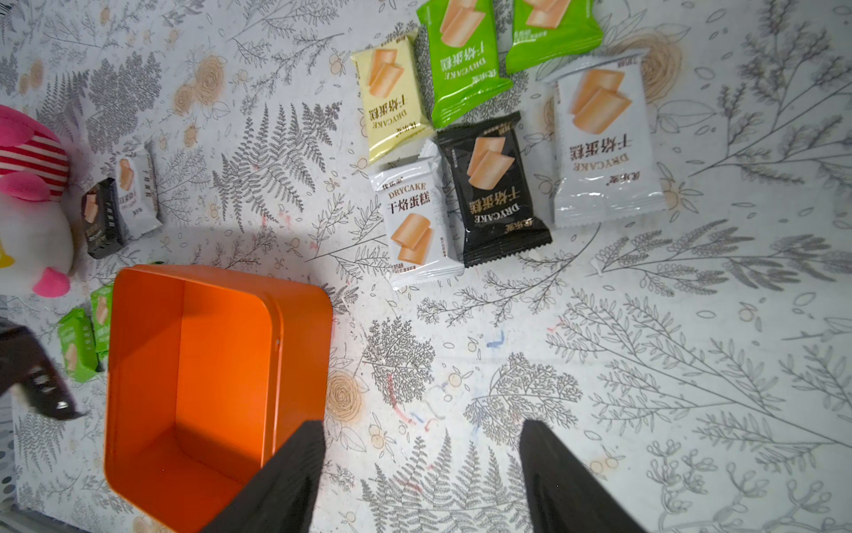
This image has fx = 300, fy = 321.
- In the photo, does the orange storage box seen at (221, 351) appear to the left of the hand? Yes or no?
- Yes
- How far ahead, along the approach direction, is the orange storage box from the gripper fingers, in mm? Answer in a sentence.
- The orange storage box lies ahead of the gripper tips, along the gripper axis, by 159 millimeters.
